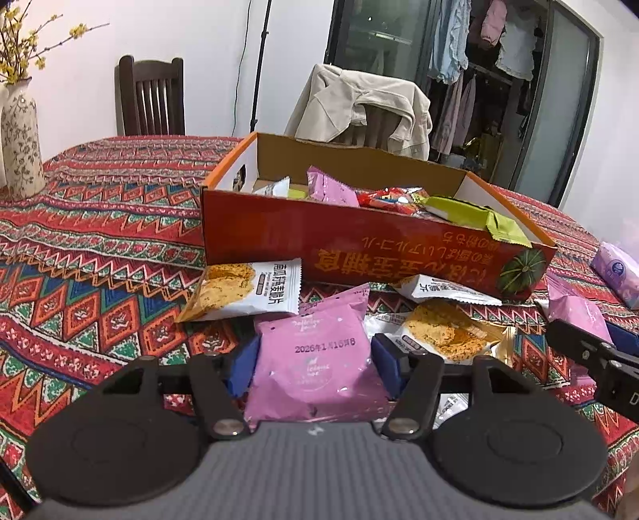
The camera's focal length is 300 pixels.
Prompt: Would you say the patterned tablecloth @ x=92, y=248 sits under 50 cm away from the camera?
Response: yes

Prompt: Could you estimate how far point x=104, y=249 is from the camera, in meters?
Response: about 0.227 m

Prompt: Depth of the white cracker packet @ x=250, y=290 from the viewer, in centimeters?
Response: about 19.3 cm

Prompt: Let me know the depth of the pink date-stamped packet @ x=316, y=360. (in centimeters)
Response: about 13.0 cm

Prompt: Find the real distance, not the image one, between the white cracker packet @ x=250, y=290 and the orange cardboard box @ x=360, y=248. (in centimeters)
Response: about 8.4 cm

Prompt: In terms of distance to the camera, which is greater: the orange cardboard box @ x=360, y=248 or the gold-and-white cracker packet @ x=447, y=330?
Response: the orange cardboard box

